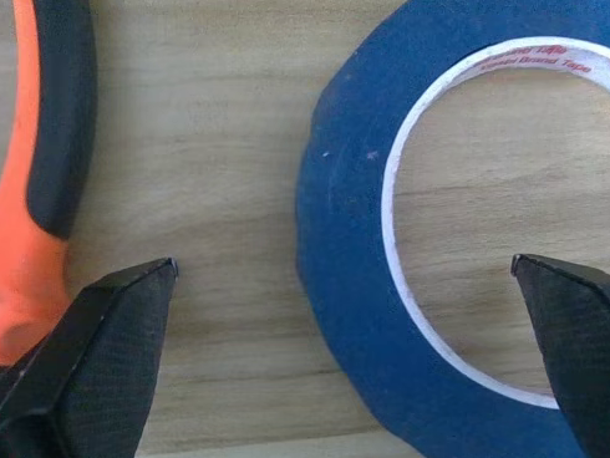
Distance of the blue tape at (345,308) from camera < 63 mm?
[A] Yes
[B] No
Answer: [B] No
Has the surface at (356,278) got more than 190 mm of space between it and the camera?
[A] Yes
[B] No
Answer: [B] No
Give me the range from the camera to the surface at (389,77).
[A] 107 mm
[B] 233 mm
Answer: [A] 107 mm
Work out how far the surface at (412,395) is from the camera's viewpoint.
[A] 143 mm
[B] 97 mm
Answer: [B] 97 mm
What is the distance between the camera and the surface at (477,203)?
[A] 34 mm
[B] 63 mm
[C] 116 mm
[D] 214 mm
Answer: [C] 116 mm
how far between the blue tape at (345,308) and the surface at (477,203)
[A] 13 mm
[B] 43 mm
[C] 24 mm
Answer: [B] 43 mm
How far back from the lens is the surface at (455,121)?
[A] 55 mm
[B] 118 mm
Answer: [B] 118 mm
